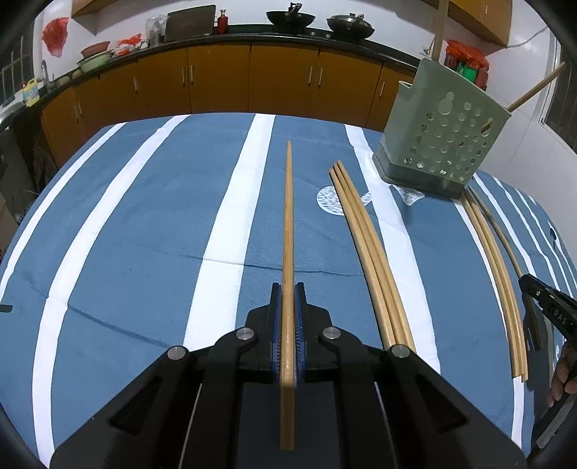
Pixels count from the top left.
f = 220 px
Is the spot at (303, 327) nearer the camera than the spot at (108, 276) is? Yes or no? yes
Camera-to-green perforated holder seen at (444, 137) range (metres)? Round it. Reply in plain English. Depth: 0.17 m.
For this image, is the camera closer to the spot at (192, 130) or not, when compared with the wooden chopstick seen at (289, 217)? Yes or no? no
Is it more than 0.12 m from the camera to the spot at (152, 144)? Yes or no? yes
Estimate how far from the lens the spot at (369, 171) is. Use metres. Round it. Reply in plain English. 0.24 m or so.
